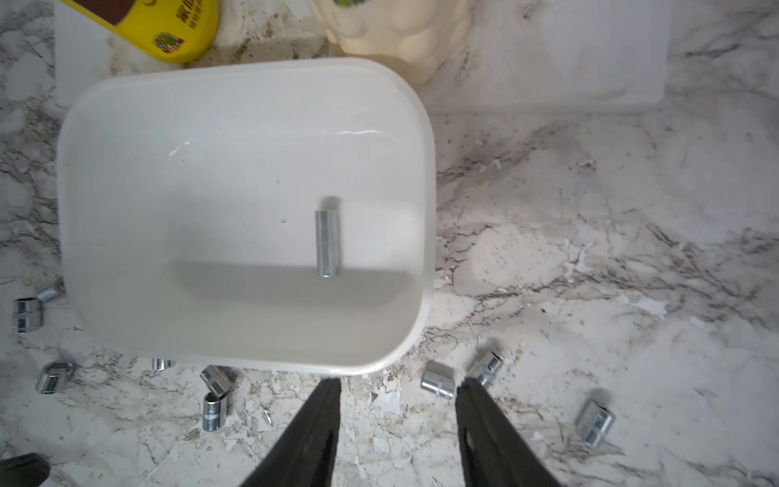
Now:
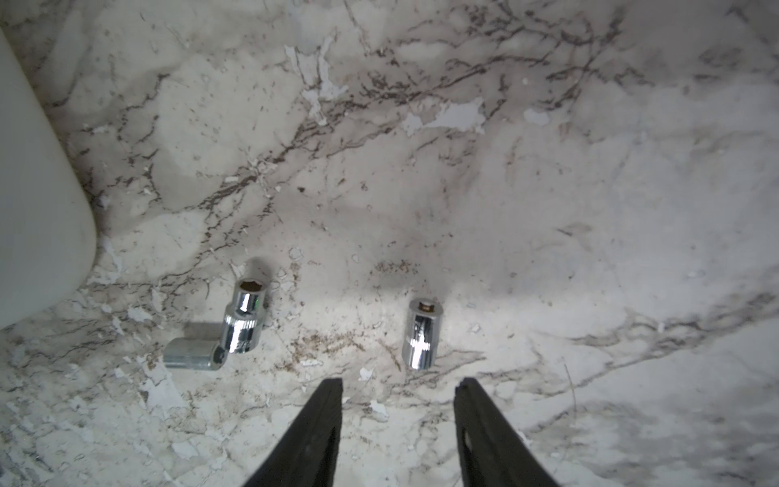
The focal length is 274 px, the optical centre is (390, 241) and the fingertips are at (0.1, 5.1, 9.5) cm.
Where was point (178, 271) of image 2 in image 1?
[441, 327]
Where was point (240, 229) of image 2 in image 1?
[494, 318]
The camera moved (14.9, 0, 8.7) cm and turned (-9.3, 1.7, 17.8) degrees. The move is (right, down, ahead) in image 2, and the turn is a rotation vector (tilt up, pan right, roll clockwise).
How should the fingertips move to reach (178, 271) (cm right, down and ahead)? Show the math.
Match in image 1: (441, 327)
Lens distortion: small
Corrected for the turn = (441, 327) rotated by (9.3, -1.7, -17.8) degrees = (447, 263)
Parallax in x = 447 - 178 = 269 px
Pixels from centre = 447 - 390 = 57 px
Depth = (focal length * move right - pixels from centre * move ahead) / parallax = (274 * 14.9 - 57 * 8.7) / 269 = (4082.6 - 495.9) / 269 = 3586.7 / 269 = 13.3 cm
Right of the camera ≈ -10.3 cm
Down from the camera ≈ 1.3 cm
Offset = (right, down, depth) - fingertips = (-10.3, 1.3, 13.3) - (0.1, 5.1, 9.5) = (-10.4, -3.8, 3.8) cm
Between the fingers? no
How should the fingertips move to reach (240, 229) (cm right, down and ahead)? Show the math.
Match in image 1: (494, 318)
Lens distortion: small
Corrected for the turn = (494, 318) rotated by (9.3, -1.7, -17.8) degrees = (494, 239)
Parallax in x = 494 - 240 = 254 px
Pixels from centre = 494 - 390 = 104 px
Depth = (focal length * move right - pixels from centre * move ahead) / parallax = (274 * 14.9 - 104 * 8.7) / 254 = (4082.6 - 904.8) / 254 = 3177.8 / 254 = 12.5 cm
Right of the camera = (x - centre x) * depth / focal length = (240 - 390) * 12.5 / 274 = -6.8 cm
Down from the camera = (y - centre y) * depth / focal length = (229 - 241) * 12.5 / 274 = -0.5 cm
Offset = (right, down, depth) - fingertips = (-6.8, -0.5, 12.5) - (0.1, 5.1, 9.5) = (-6.9, -5.6, 3.0) cm
Between the fingers? no
